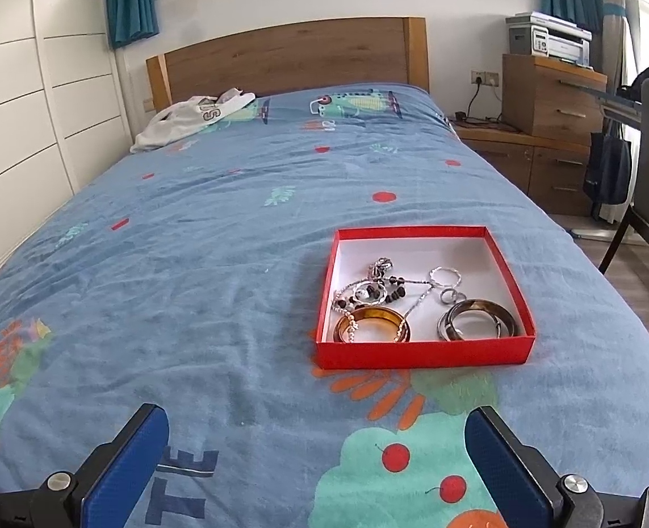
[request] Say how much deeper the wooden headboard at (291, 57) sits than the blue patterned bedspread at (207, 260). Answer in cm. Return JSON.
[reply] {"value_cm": 115.9}
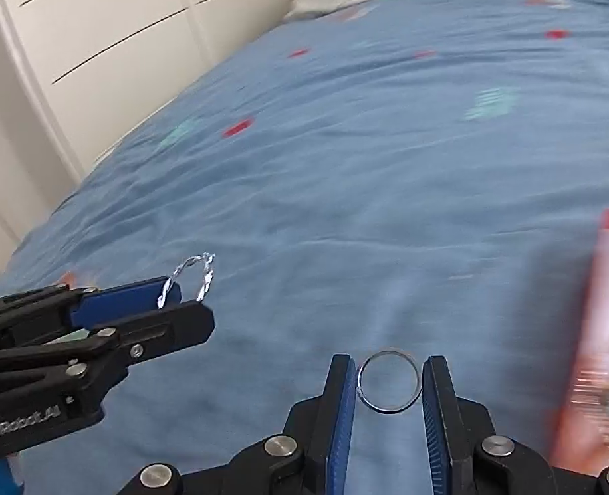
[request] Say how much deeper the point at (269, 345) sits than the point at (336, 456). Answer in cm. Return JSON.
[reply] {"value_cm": 19.6}
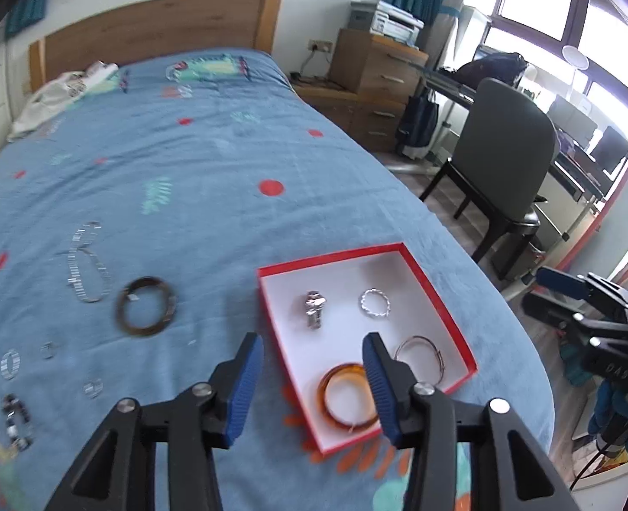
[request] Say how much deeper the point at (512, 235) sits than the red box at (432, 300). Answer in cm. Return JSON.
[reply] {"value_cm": 81.5}
